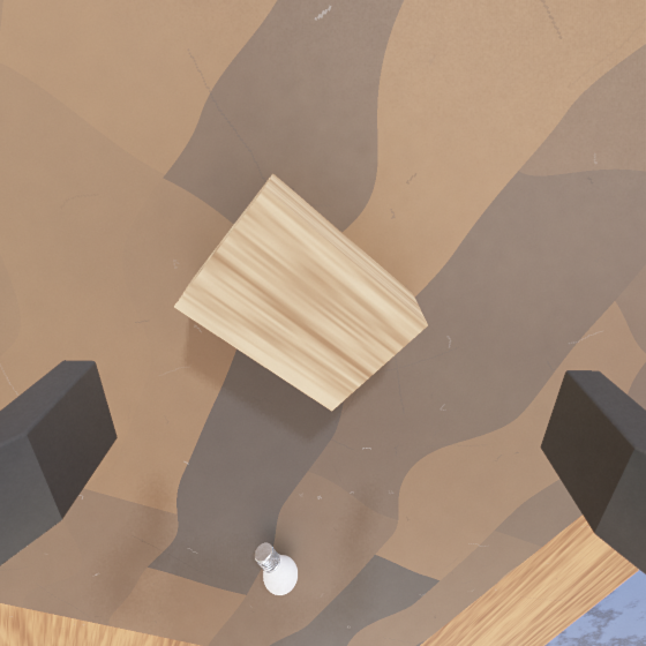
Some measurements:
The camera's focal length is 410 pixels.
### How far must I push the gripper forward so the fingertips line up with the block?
5.4 centimetres.

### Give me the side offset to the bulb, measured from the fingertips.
3.0 centimetres left.

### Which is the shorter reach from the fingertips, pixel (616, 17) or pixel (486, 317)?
Pixel (486, 317).

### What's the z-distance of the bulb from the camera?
24.2 centimetres.

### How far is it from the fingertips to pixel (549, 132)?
12.5 centimetres.

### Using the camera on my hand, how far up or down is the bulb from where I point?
17.9 centimetres down.

